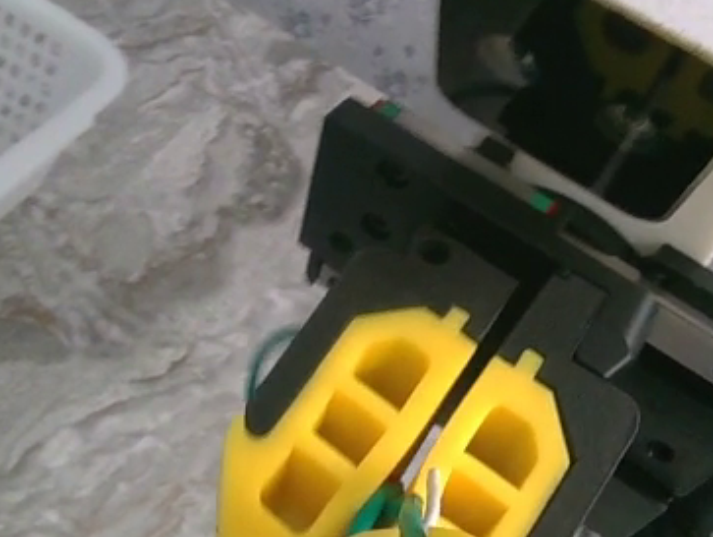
Work out how far the surface at x=702, y=514 is from the camera's viewpoint.
Answer: Approx. 0.468 m.
camera to the surface at x=285, y=193 distance pls
Answer: Approx. 0.587 m.
What depth would a depth sensor at the camera report for the surface at x=156, y=75?
Answer: Approx. 0.621 m.
How far back from the surface at x=696, y=174 is the surface at x=423, y=435 along the optical axis?
Answer: Approx. 0.021 m.
What is the distance between the surface at x=8, y=252 and the surface at x=702, y=514, measured point to point?
Answer: Approx. 0.454 m.
The surface at x=101, y=364 is how far from the surface at x=423, y=435?
Answer: Approx. 0.356 m.
camera to the surface at x=101, y=364 distance pls
Answer: Approx. 0.442 m.
Need depth of the surface at x=8, y=252 from the camera.
Answer: Approx. 0.467 m.
